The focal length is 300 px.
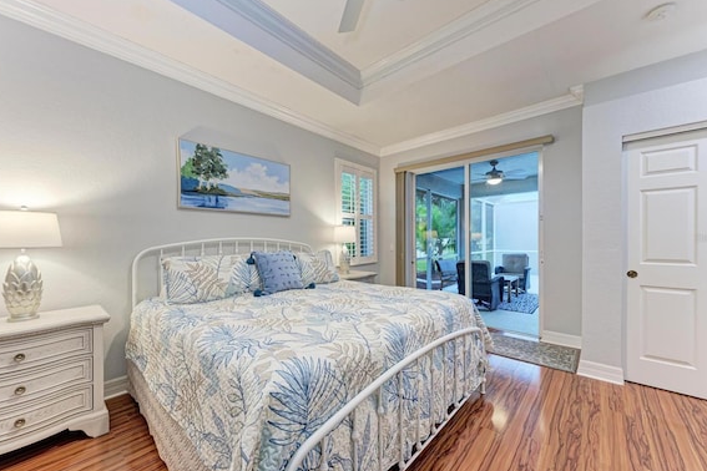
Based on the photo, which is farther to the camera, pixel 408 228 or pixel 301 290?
pixel 408 228

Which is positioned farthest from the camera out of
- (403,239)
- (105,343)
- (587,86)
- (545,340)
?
(403,239)

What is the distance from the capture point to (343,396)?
3.76 ft

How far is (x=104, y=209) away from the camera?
2.16 m

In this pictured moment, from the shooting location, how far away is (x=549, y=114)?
3.47 metres

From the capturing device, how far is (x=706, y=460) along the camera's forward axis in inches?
67.0

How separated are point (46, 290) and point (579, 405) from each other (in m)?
3.79

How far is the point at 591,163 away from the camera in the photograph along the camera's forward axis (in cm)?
279

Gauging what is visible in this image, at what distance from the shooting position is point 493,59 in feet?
8.33

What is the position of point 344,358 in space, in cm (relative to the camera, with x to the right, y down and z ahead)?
(-4, 49, 119)

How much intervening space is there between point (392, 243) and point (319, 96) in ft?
8.30

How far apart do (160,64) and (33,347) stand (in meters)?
2.23

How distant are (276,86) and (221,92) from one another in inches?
21.0

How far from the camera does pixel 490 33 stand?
7.73 feet

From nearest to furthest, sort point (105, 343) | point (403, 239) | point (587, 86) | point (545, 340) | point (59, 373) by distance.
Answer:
point (59, 373), point (105, 343), point (587, 86), point (545, 340), point (403, 239)

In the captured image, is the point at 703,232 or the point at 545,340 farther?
the point at 545,340

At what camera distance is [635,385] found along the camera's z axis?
2568 mm

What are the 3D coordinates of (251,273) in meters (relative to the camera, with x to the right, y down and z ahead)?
(-0.89, 0.33, 2.55)

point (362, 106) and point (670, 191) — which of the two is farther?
point (362, 106)

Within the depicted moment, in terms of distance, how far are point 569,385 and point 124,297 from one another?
364 cm

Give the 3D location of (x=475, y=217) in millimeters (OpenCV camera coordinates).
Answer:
(1707, -253, 4305)

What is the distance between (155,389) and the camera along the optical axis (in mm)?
1610

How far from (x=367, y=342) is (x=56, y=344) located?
178cm
